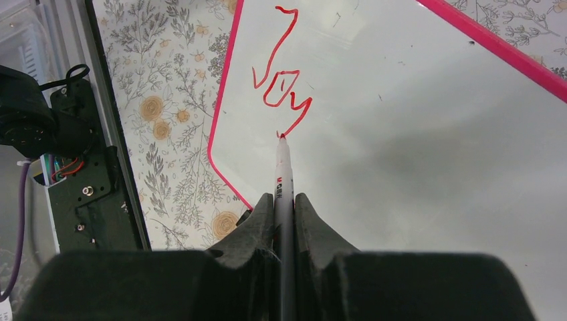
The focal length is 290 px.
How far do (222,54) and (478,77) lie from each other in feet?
1.198

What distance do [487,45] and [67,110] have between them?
54.9cm

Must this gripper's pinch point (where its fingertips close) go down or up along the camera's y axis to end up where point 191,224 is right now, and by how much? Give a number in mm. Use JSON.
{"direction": "down", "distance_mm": 64}

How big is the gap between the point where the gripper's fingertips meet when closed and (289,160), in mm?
26

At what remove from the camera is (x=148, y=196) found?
0.414m

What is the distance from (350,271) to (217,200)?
377mm

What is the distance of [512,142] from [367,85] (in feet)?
0.278

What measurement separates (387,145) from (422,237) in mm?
74

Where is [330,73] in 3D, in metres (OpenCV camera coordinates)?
(0.031, -0.062, 0.200)

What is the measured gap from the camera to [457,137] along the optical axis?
16.5 cm

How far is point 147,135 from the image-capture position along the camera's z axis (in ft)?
1.415

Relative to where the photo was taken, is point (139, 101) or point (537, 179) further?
point (139, 101)

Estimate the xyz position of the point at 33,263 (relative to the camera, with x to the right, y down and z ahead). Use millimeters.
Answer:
(-379, 150, 429)

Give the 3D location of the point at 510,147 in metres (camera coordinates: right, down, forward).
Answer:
(0.117, -0.009, 0.149)

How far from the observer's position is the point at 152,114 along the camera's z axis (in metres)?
0.436

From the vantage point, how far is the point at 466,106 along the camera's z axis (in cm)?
15.4

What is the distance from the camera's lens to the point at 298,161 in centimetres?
26.4

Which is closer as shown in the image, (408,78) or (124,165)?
(408,78)

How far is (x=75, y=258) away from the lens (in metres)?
0.033

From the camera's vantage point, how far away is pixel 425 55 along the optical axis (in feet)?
0.510

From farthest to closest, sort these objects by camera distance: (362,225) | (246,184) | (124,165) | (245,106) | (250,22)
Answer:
1. (124,165)
2. (246,184)
3. (245,106)
4. (362,225)
5. (250,22)

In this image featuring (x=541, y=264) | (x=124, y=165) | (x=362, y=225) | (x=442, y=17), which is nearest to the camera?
(x=442, y=17)

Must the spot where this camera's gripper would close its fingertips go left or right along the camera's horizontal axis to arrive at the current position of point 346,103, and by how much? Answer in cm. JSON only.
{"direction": "right", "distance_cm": 4.3}

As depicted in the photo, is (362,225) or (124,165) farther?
(124,165)

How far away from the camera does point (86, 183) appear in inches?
16.81

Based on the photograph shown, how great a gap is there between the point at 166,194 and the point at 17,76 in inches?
8.67

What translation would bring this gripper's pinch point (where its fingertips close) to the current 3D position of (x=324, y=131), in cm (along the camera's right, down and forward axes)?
(3.1, -4.4, 7.9)
